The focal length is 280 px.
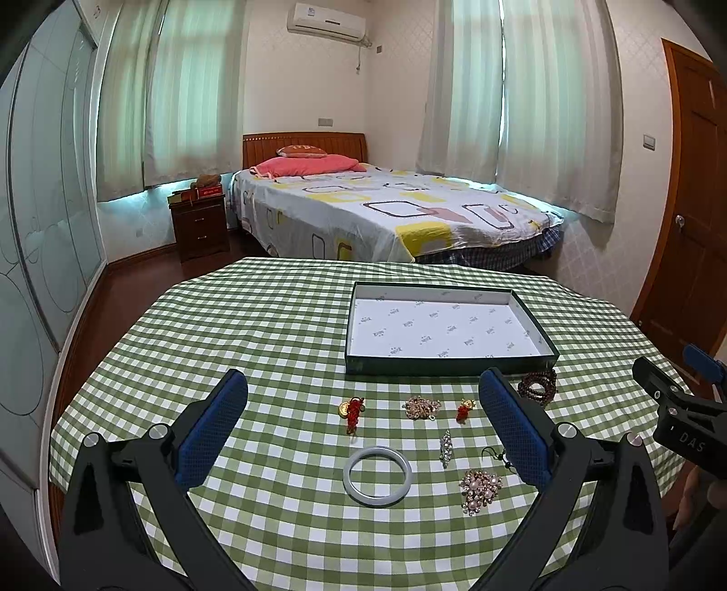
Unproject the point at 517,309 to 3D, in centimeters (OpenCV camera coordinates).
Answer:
(30.3, 3.2, 49.2)

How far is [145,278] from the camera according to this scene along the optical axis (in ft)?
5.319

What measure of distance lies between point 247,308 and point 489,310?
0.465 m

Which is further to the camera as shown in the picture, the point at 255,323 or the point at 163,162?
the point at 163,162

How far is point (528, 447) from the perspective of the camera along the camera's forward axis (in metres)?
0.067

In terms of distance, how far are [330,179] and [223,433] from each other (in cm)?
183.4

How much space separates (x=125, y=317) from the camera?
1204 millimetres

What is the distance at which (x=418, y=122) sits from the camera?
85.53 inches

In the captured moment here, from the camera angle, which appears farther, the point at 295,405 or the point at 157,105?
the point at 157,105

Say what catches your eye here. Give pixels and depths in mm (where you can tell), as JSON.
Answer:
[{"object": "worktop", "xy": [255, 328], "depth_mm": 443}, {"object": "pale bangle", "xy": [376, 469]}, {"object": "empty tray", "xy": [443, 363], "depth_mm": 349}]

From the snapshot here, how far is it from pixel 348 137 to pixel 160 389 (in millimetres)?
2963

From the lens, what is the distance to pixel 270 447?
0.258m

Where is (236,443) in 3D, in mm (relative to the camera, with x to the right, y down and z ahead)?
(-140, 166, 255)

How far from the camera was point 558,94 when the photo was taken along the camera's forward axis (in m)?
1.064

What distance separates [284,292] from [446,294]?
1.052 ft

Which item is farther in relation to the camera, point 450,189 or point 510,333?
point 450,189

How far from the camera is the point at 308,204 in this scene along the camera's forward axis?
1.072 m

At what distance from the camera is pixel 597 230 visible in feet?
4.111
